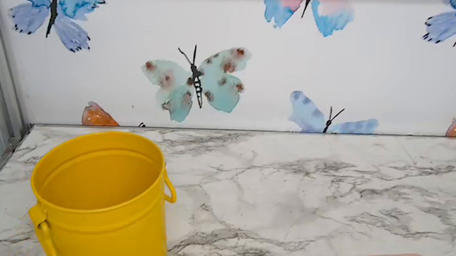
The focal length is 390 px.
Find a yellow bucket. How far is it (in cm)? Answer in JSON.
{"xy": [102, 228], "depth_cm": 25.4}
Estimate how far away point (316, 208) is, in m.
0.42
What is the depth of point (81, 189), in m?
0.33
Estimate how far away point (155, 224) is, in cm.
28.6
